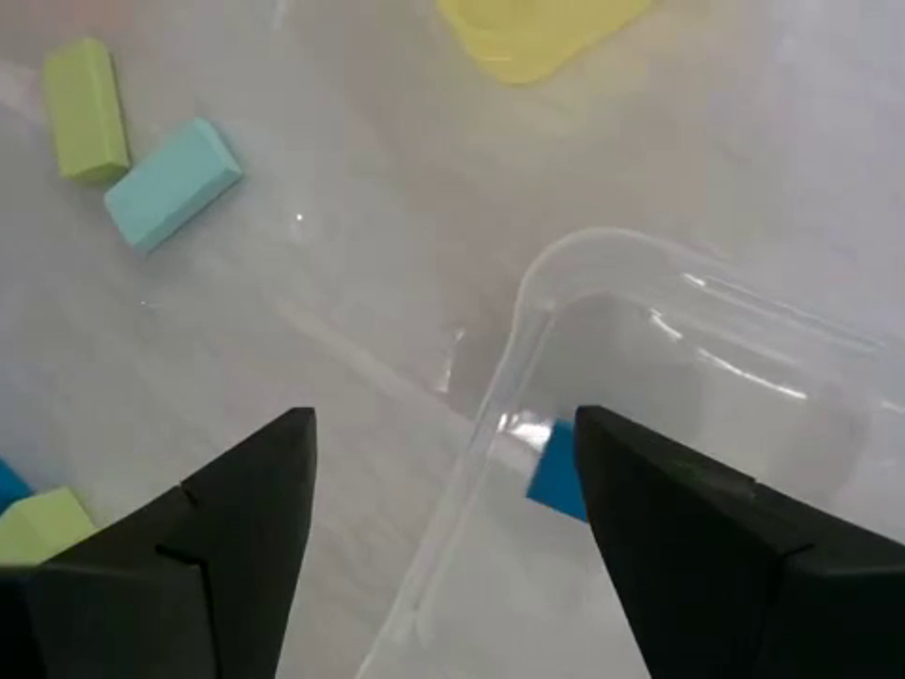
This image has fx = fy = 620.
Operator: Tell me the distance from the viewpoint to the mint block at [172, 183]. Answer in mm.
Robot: 272mm
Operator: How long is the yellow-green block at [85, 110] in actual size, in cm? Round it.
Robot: 6cm
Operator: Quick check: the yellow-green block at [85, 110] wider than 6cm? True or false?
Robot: false
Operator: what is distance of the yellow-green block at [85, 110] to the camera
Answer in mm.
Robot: 281mm
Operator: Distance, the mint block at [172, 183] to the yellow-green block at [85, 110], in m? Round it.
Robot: 0.06m
